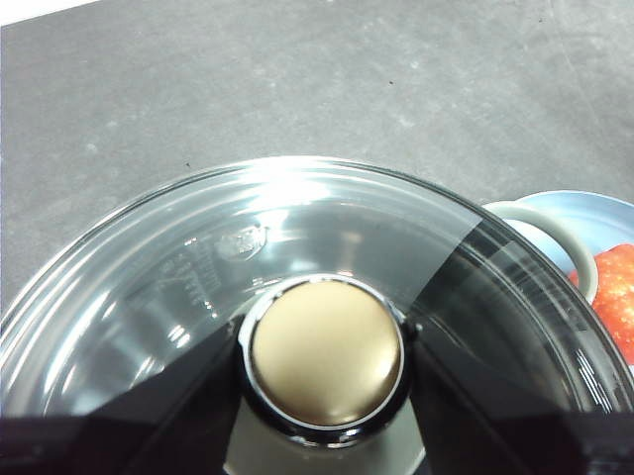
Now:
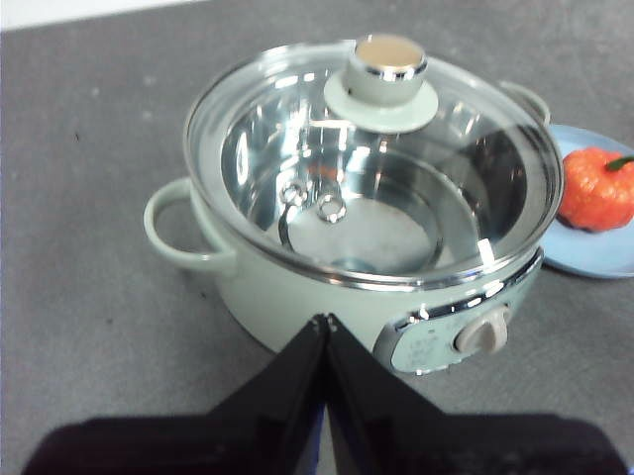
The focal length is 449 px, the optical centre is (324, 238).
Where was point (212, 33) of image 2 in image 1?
[85, 64]
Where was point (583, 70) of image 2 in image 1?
[581, 81]
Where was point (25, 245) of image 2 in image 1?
out of view
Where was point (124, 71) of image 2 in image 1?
out of view
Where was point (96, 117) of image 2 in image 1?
out of view
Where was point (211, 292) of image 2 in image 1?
out of view
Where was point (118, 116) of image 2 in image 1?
out of view
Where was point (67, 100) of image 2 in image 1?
out of view
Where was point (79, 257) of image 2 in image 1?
out of view
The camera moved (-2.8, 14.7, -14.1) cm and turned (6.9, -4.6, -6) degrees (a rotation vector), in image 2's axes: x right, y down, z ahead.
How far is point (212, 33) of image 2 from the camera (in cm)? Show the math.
Same point in image 1: (85, 64)
Lens distortion: small
Without the rotation = (85, 64) rotated by (-6.9, 4.6, 6) degrees = (153, 109)
Disparity in y = 109 - 33 = 76 px
Pixels from centre = 109 - 238 = -129 px
Depth = (focal length * move down - pixels from centre * move ahead) / disparity = (449 * 14.7 - (-129) * (-14.1)) / 76 = (6600.3 - 1818.9) / 76 = 4781.4 / 76 = 62.9 cm
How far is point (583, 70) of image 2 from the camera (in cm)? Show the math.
Same point in image 1: (581, 81)
Lens distortion: small
Without the rotation = (581, 81) rotated by (-6.9, 4.6, 6) degrees = (635, 163)
Disparity in y = 163 - 70 = 93 px
Pixels from centre = 163 - 238 = -75 px
Depth = (focal length * move down - pixels from centre * move ahead) / disparity = (449 * 14.7 - (-75) * (-14.1)) / 93 = (6600.3 - 1057.5) / 93 = 5542.8 / 93 = 59.6 cm
